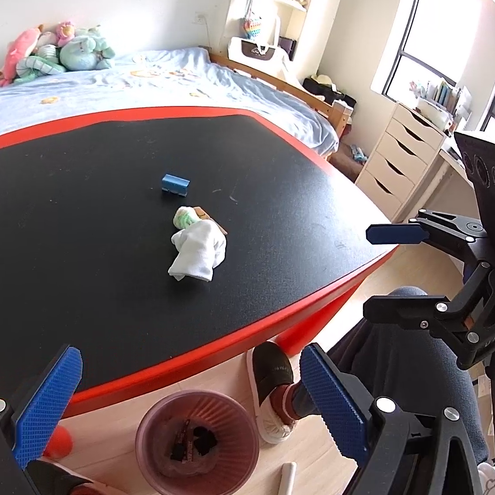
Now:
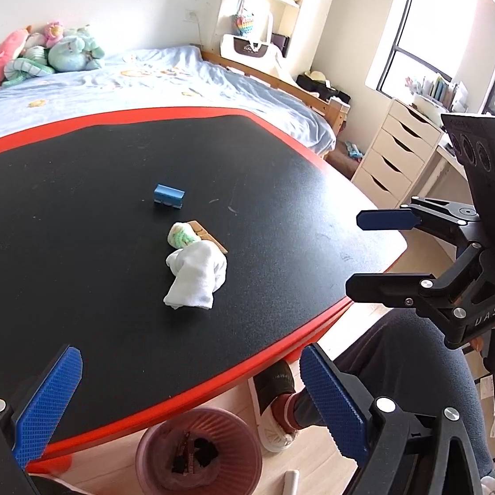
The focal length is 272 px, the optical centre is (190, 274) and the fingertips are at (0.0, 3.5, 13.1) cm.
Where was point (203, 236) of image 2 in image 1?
[206, 218]
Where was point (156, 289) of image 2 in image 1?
[161, 263]
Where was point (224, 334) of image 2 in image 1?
[223, 305]
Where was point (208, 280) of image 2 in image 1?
[208, 252]
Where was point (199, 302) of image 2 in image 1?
[200, 272]
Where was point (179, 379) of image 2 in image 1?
[181, 342]
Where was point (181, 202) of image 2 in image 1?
[186, 191]
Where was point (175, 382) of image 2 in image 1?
[177, 345]
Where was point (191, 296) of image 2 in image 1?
[192, 265]
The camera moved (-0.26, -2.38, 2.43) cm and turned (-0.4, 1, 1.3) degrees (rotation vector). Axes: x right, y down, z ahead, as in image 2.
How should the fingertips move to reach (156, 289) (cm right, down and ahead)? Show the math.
Same point in image 1: (161, 263)
Lens distortion: small
With the camera's turn undone = (161, 263) rotated by (0.4, -1, -1.3) degrees = (156, 262)
Disparity in y = 262 - 289 = -27 px
Pixels from centre = 262 - 274 = -12 px
Depth = (focal length * move down - pixels from centre * move ahead) / disparity = (272 * (-2.38) - (-12) * 2.43) / (-27) = (-647.36 - (-29.16)) / (-27) = -618.2 / (-27) = 22.9 cm
Right of the camera = (x - centre x) * depth / focal length = (156 - 190) * 22.9 / 272 = -2.9 cm
Down from the camera = (y - centre y) * depth / focal length = (289 - 274) * 22.9 / 272 = 1.3 cm
From the fingertips = (right, down, depth) - fingertips = (-2.9, 1.3, 22.9) - (0.0, 3.5, 13.1) = (-2.9, -2.2, 9.8) cm
Is that point where the fingertips would close? no
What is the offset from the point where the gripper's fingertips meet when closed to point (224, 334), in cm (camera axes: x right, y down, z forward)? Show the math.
Same point in image 1: (223, 305)
Lens distortion: small
With the camera's turn undone = (223, 305) rotated by (0.4, -1, -1.3) degrees = (219, 302)
Disparity in y = 302 - 334 = -32 px
Pixels from centre = 302 - 274 = 28 px
Depth = (focal length * move down - pixels from centre * move ahead) / disparity = (272 * (-2.38) - 28 * 2.43) / (-32) = (-647.36 - 68.04) / (-32) = -715.4 / (-32) = 22.4 cm
Right of the camera: about 2.9 cm
Down from the camera: about 5.1 cm
From the fingertips = (right, down, depth) - fingertips = (2.9, 5.1, 22.4) - (0.0, 3.5, 13.1) = (2.9, 1.6, 9.3) cm
Is that point where the fingertips would close? no
